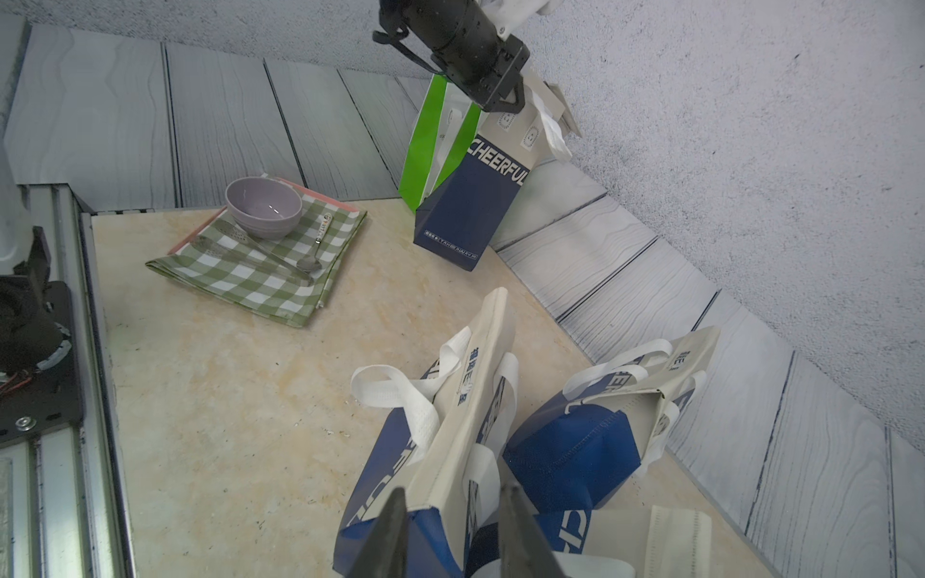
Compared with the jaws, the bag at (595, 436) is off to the right.
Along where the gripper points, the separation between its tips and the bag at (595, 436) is 7.8 in.
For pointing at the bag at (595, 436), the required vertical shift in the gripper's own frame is down.
